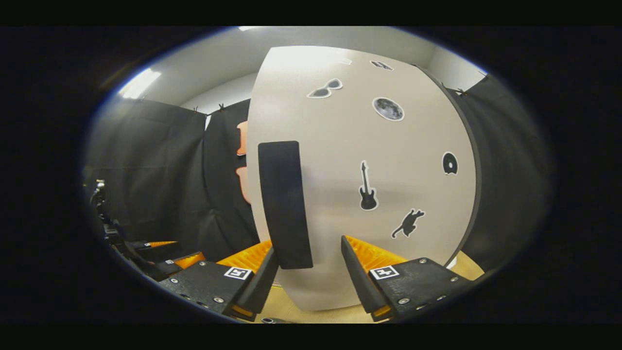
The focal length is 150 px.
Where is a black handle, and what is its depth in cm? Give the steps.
Location: (284, 204)
Edges: (264, 208), (304, 203)
Size in the image = √((304 − 264)² + (208 − 203)²) = 40 px
Actual size ≈ 3.2 cm
Depth = focal length × actual size / size in the image = 150 × 3.2 / 40 = 12.0 cm
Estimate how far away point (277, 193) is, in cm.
11.5
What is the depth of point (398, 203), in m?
0.151
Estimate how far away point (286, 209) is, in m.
0.117
